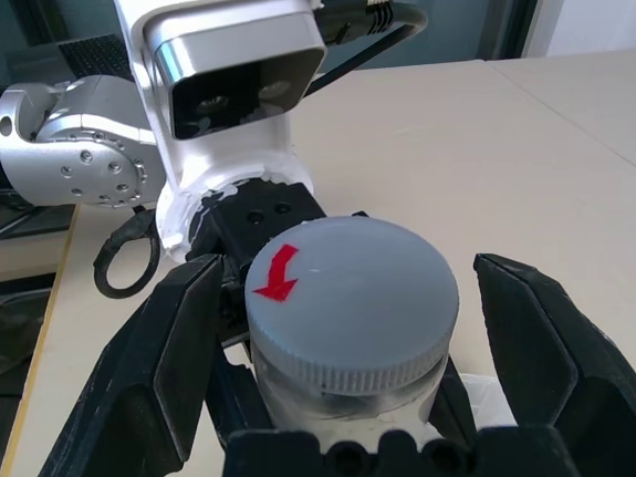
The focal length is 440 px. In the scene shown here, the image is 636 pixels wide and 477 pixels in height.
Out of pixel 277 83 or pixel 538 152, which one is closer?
pixel 277 83

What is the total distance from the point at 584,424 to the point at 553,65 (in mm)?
791

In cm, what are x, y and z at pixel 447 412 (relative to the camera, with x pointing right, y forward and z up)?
(4.0, 13.4, -5.4)

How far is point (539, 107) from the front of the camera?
0.59 m

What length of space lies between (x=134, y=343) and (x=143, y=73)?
0.09 metres

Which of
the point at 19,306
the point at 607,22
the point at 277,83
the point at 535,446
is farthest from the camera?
the point at 607,22

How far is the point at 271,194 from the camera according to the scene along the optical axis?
0.16 meters

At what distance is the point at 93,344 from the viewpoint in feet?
0.99

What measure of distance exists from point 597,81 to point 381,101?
1.143 ft

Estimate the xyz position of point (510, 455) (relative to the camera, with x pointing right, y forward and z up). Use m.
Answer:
(0.026, 0.058, -0.029)

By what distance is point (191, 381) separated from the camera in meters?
0.10

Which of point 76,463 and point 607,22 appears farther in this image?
point 607,22

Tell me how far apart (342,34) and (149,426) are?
0.472 ft

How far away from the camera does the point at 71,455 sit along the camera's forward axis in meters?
0.07

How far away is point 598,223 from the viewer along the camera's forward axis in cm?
40.3

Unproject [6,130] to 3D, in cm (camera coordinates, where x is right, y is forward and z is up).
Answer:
(-13.5, 18.5, 4.7)

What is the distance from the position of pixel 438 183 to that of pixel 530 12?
1548mm

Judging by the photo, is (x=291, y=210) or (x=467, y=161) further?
(x=467, y=161)

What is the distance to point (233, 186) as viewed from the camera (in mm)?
167

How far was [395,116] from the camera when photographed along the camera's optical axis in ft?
1.86

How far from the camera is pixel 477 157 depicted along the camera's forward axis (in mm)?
488

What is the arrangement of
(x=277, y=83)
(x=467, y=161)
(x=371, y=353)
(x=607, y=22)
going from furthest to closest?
(x=607, y=22), (x=467, y=161), (x=277, y=83), (x=371, y=353)

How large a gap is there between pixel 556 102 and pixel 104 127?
24.01 inches
